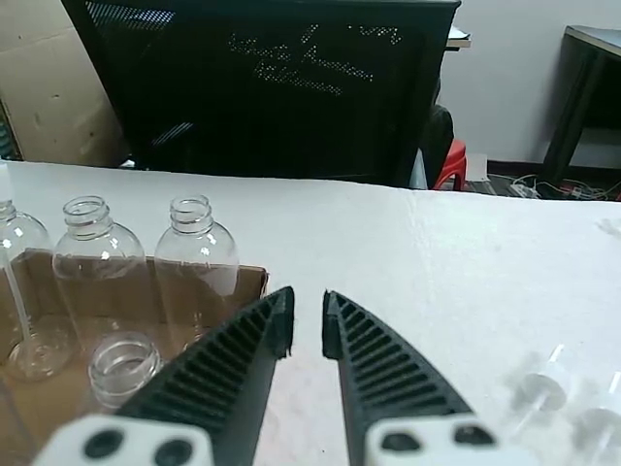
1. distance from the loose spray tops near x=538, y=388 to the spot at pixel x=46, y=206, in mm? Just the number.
432
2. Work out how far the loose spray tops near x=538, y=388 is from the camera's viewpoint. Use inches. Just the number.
10.1
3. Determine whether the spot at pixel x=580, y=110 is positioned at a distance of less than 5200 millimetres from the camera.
yep
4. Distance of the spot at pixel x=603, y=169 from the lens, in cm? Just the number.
241.9
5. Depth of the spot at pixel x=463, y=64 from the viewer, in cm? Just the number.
219.4
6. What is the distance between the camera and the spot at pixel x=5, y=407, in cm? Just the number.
23.9
